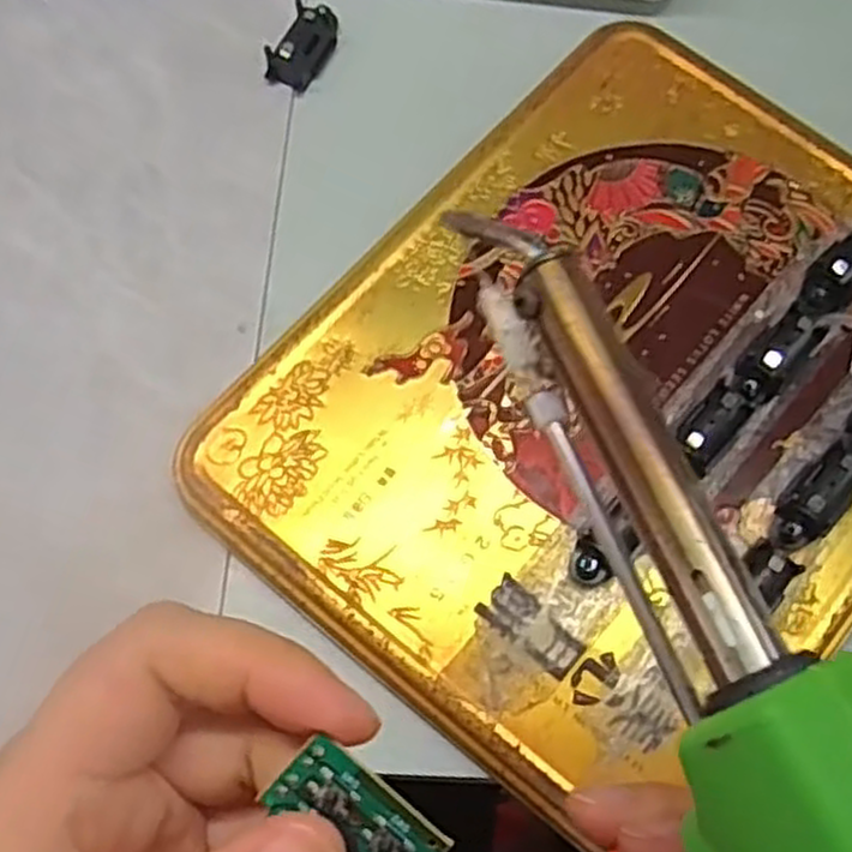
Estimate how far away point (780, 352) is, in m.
0.283
